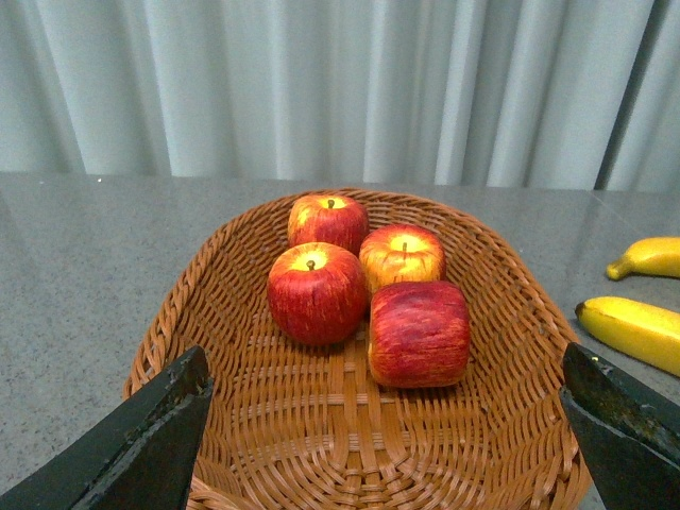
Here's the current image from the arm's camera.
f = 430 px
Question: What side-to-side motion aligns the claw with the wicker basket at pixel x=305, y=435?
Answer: Left: 1.1 in

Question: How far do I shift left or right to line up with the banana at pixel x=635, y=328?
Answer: Right: 8.3 in

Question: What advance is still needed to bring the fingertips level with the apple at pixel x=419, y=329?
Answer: 4.5 in

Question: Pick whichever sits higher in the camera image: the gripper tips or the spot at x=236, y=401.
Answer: The gripper tips

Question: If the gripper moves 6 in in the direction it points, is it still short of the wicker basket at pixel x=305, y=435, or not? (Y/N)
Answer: N

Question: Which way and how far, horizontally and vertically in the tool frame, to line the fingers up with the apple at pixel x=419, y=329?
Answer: Right: 1.5 in / down: 3.4 in

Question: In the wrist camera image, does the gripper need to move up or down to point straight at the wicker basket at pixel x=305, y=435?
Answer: Down

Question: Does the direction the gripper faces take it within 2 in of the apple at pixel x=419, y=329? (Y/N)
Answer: N

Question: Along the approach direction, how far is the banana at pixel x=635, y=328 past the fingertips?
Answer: 6.5 in

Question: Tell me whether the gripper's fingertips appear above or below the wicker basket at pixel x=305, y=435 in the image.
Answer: Above

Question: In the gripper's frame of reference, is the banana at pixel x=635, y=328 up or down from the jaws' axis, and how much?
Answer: Down: 5.1 in

